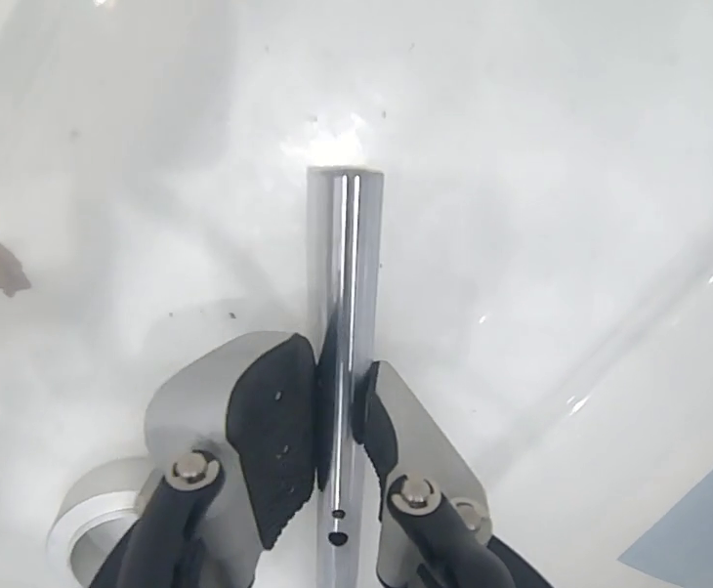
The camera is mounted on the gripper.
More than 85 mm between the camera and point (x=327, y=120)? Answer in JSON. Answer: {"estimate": true}
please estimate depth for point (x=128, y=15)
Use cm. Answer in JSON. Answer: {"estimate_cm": 10.1}
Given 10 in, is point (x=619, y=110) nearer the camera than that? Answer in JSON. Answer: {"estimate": true}
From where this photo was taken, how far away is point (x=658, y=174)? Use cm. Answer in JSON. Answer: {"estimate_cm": 13.4}
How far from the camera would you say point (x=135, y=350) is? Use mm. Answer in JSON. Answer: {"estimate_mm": 118}
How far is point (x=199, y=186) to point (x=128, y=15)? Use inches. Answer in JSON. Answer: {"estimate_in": 1.4}
